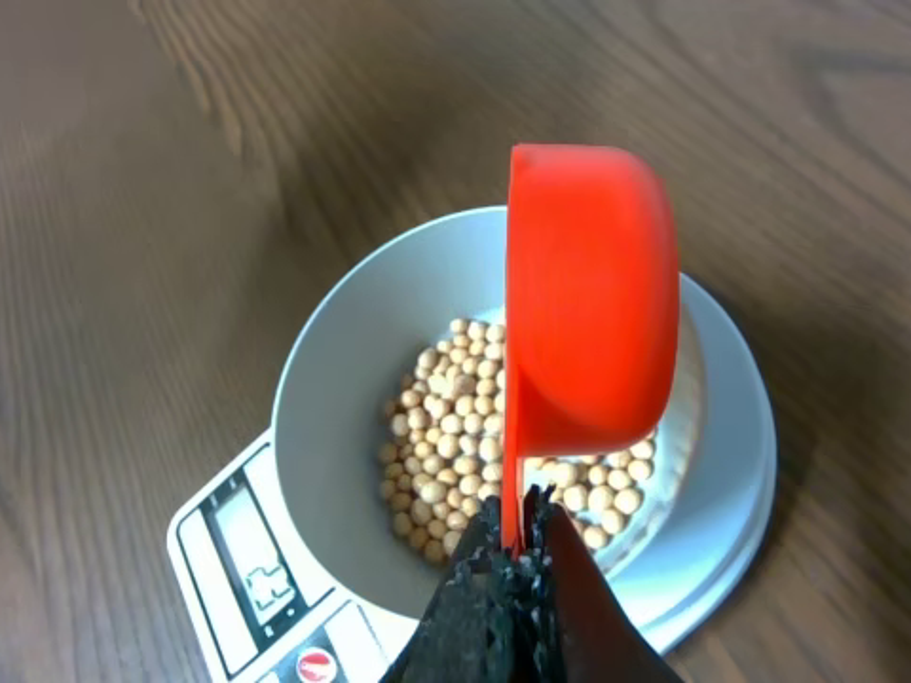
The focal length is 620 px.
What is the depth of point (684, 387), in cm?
15.2
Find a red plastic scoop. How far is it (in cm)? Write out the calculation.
Pixel: (593, 264)
Opposite edges: (507, 348), (674, 351)
Apparent size = sqrt((674 - 507)**2 + (351 - 348)**2) = 167 px
Physical size ~ 2.7 cm
Depth = focal length * physical size / apparent size = 620 * 2.7 / 167 = 10.0 cm
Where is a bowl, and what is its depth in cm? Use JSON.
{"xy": [424, 283], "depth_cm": 20.6}
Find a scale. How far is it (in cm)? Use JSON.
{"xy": [285, 627], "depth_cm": 21.4}
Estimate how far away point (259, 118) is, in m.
0.391
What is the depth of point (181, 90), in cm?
43.1
